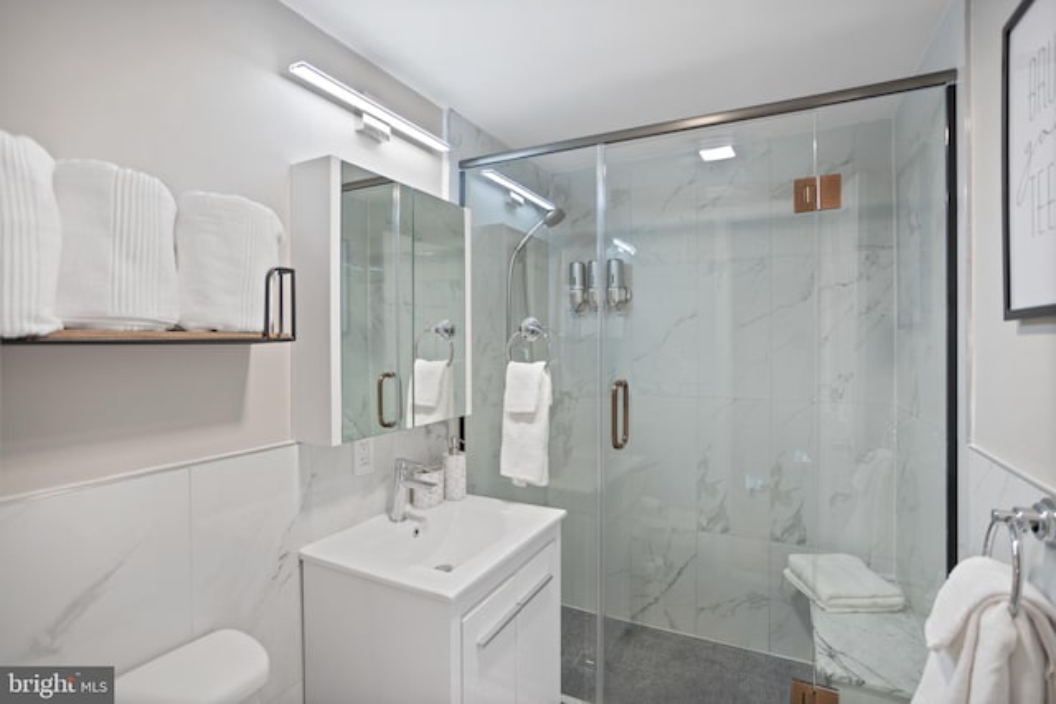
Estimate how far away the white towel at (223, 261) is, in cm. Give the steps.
Edge pixels: (229, 194), (229, 331)
Real size ≈ 30.3 cm
Size in pixels = 331 − 194 = 137 px
Focal length ≈ 530 px
Distance from the camera = focal length × real size / size in pixels = 530 × 30.3 / 137 = 117.2 cm
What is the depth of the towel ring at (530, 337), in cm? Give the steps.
Edge pixels: (529, 316), (529, 362)
Real size ≈ 18.7 cm
Size in pixels = 362 − 316 = 46 px
Distance from the camera = focal length × real size / size in pixels = 530 × 18.7 / 46 = 215.5 cm
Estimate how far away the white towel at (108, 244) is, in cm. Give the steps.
Edge pixels: (114, 163), (114, 329)
Real size ≈ 30.7 cm
Size in pixels = 329 − 163 = 166 px
Distance from the camera = focal length × real size / size in pixels = 530 × 30.7 / 166 = 98.0 cm
